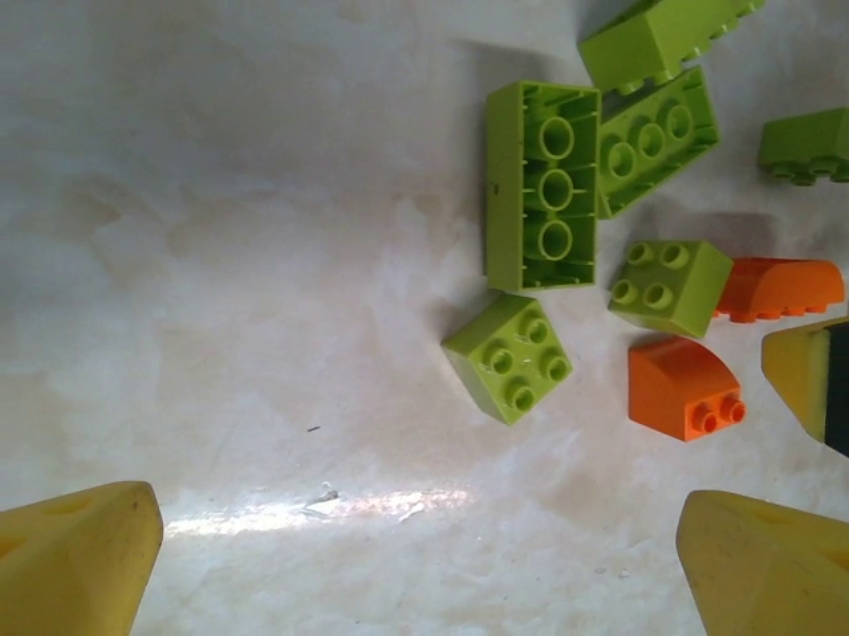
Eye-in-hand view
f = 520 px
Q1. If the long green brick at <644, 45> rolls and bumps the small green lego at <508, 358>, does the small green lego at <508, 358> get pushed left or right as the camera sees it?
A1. Left.

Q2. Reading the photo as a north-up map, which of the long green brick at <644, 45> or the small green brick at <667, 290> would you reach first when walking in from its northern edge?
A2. The long green brick.

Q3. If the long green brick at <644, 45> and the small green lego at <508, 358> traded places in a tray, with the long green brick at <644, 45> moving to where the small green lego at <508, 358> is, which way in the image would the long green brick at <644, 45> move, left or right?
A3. Left.

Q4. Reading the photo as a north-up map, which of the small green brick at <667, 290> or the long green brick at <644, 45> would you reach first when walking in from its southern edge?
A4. The small green brick.

